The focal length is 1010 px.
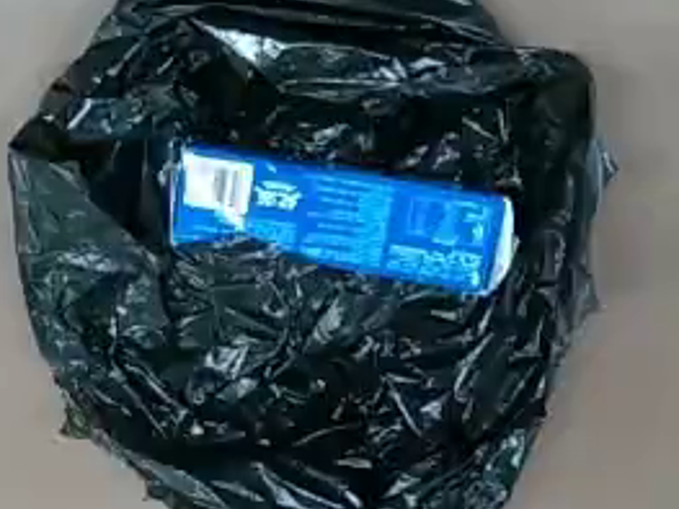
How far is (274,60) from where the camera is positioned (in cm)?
53.2

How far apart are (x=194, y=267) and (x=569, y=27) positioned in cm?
25.7

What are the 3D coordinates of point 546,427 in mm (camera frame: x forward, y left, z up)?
(636, -132, -111)

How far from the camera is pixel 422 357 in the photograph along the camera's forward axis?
2.016 ft

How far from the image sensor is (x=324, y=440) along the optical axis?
62.5 cm

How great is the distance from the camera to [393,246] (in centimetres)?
53.9

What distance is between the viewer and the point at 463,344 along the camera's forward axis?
0.611 m

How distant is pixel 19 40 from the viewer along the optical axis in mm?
569

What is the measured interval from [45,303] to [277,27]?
0.212 meters

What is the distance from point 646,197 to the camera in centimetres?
59.3

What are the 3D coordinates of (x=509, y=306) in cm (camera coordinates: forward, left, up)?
(59.2, -10.1, -3.1)

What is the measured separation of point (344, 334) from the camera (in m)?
0.609

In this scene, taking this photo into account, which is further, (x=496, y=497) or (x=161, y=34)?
(x=496, y=497)

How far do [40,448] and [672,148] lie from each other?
43.4cm

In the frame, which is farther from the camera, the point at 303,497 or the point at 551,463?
the point at 551,463

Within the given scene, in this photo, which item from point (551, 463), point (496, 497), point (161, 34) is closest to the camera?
point (161, 34)

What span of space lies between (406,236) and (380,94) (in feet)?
0.251

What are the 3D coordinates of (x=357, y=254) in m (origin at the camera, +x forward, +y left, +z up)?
(0.540, -0.010, 0.000)

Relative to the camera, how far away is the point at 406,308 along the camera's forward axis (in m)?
0.603

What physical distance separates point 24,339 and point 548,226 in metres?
0.325

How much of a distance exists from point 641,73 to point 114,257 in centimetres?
32.1

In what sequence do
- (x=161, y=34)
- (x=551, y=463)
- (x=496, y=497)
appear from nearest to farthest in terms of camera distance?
(x=161, y=34) → (x=496, y=497) → (x=551, y=463)
